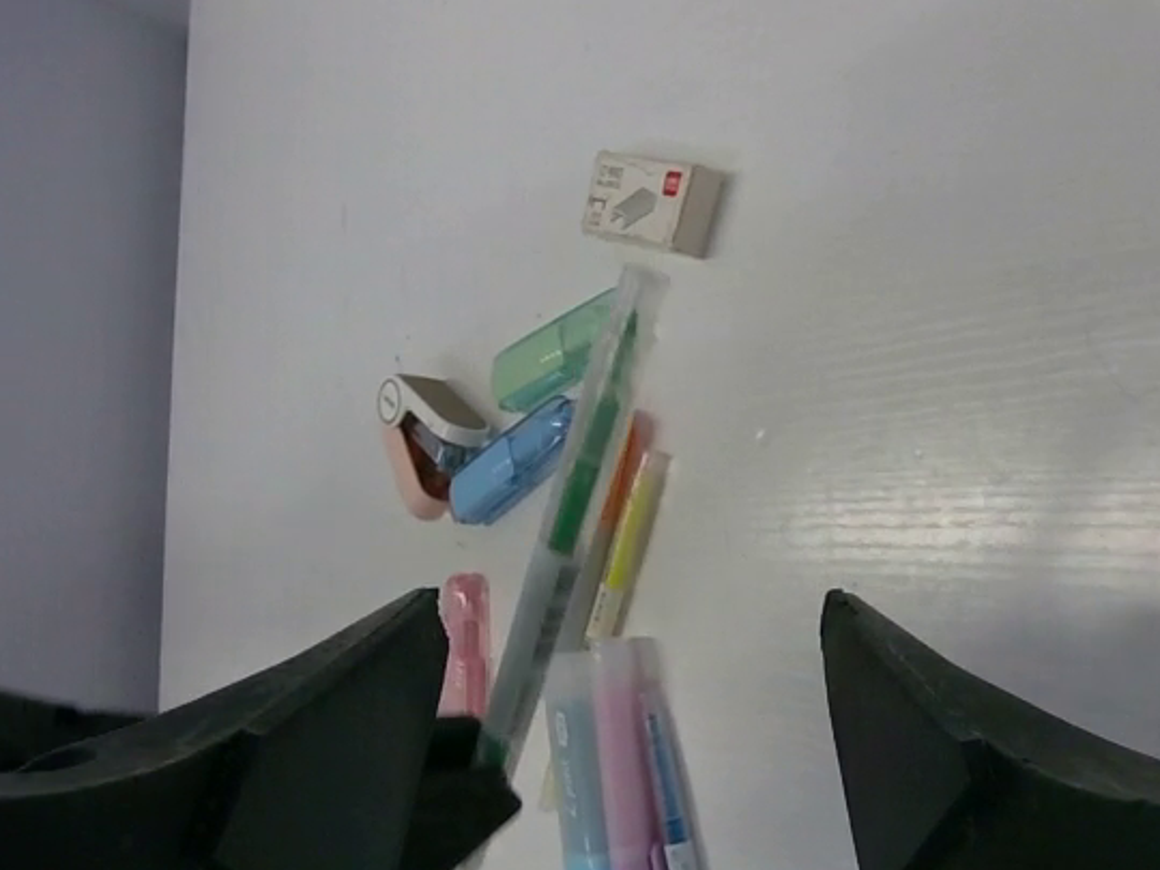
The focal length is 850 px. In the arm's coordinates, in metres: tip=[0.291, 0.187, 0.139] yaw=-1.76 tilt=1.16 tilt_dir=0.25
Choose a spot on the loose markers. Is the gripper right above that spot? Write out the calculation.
Loose markers: at (619, 821)
Spot straight below the gripper: (948, 609)
Error right in the image ~ -0.113 m
Error up in the image ~ -0.074 m
Image right, in the arm's axes = (cos(yaw), sin(yaw)) = (cos(-1.76), sin(-1.76)) = (-0.188, -0.982)
Image up, in the arm's axes = (-sin(yaw), cos(yaw)) = (0.982, -0.188)
Move = error right * image right + error up * image up = -0.113 * (-0.188, -0.982) + (-0.074) * (0.982, -0.188) = (-0.051, 0.125) m
Target = tip + move = (0.291, 0.187) + (-0.051, 0.125) = (0.240, 0.312) m
Length of the move = sqrt((-0.051)**2 + 0.125**2) = 0.135 m
Lined up (within 0.02 m)? 0.135 >= 0.02, so no
